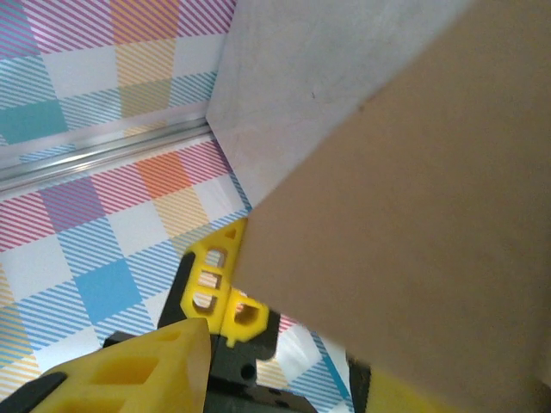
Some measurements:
the spot at (222,349) observed depth (meters) ... 0.143
sensor-to-spot at (215,190) distance (meters) ... 0.725
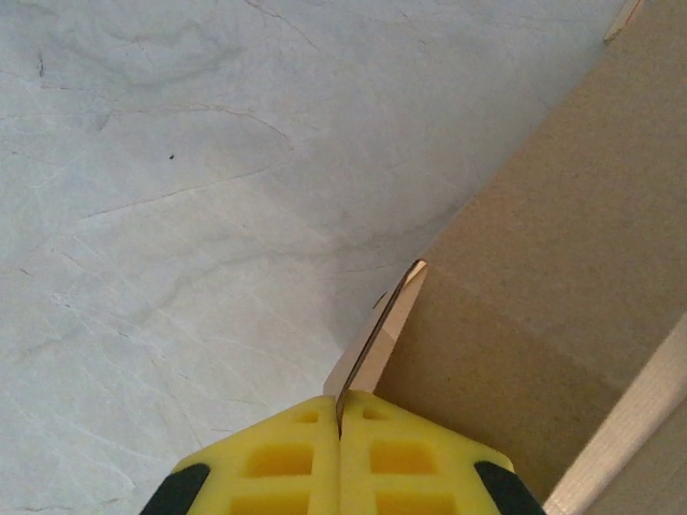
the spot at (557,45) observed depth (meters) ... 0.254
sensor-to-spot at (444,157) distance (meters) ... 0.245
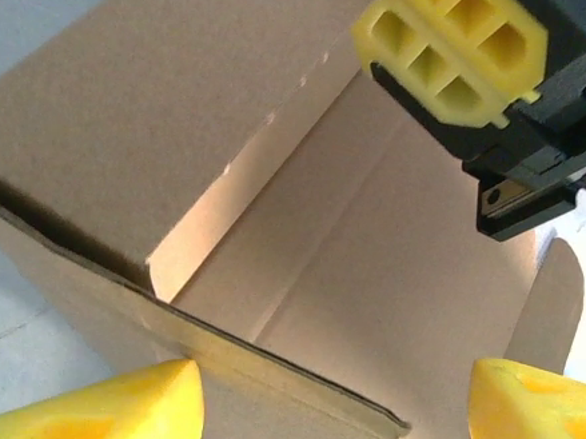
the spot at (390,343) observed depth (meters) ... 0.278
sensor-to-spot at (52,386) distance (meters) ... 0.207
